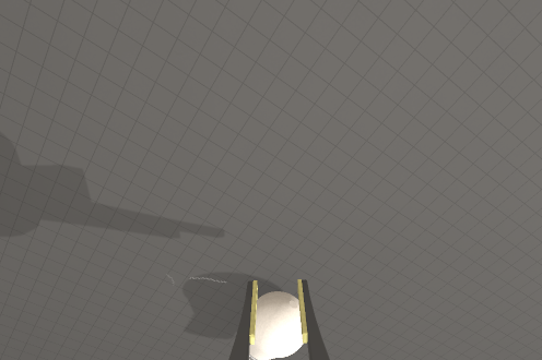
Query: to point at the spot at (12, 328) how must the gripper move in left right and up down
Report lengths in meters. Digits only. Positive means right and up.
Result: -0.151, -0.057
Query: Report the horizontal and vertical correction that brings the gripper in line with the bulb. Report lengths in meters. Digits only. Positive means right and up.
Result: -0.001, -0.027
Query: Where is the spot at (497, 167) left-right relative to the gripper fingers, and how far, in meters? Digits only. Count right as positive.
Result: 0.096
Query: how far is the spot at (539, 254) away from the gripper tips
Report lengths in meters. Digits only.
Result: 0.136
Query: What is the vertical displacement of the spot at (497, 167) from the gripper axis in the gripper's frame, in meters? Digits only. Positive means up.
Result: 0.043
